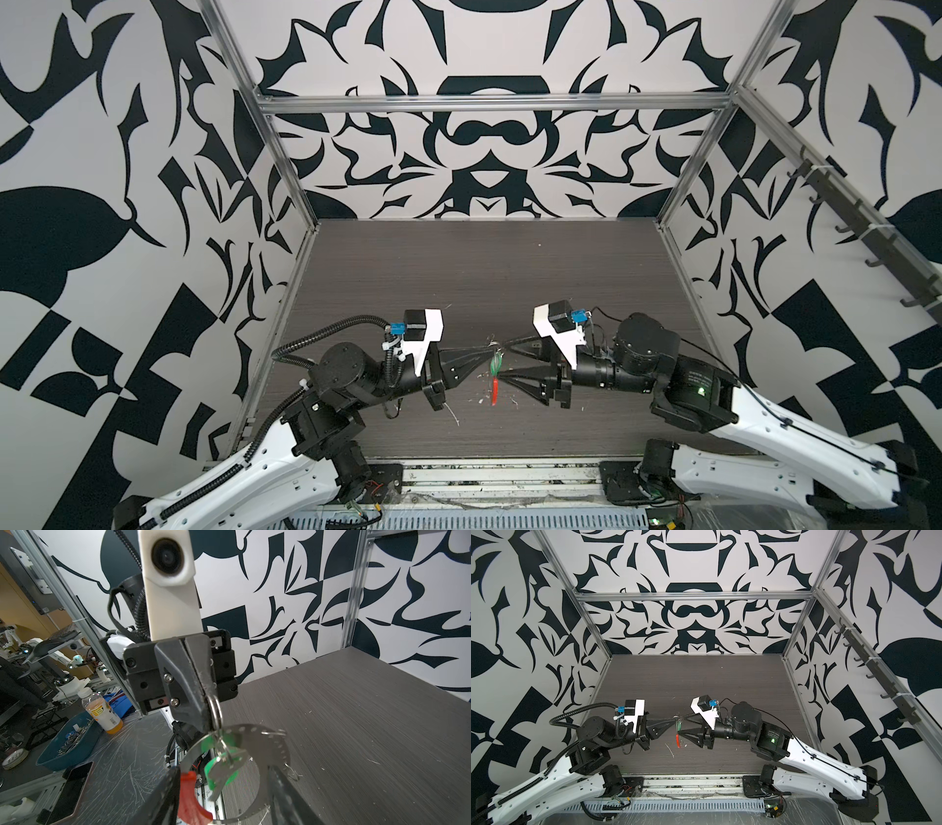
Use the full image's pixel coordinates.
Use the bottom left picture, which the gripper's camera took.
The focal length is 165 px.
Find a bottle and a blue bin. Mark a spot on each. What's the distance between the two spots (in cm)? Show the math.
Bottle: pixel (102, 713), depth: about 62.6 cm
Blue bin: pixel (69, 749), depth: about 60.4 cm
Offset across the image: about 15.9 cm
Depth offset = 62.6 - 60.4 = 2.2 cm
Total distance = sqrt(offset across the image^2 + depth offset^2) = sqrt(15.9^2 + 2.2^2) = 16.1 cm
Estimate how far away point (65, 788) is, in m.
0.523
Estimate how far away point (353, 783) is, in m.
0.372
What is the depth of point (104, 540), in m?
0.472
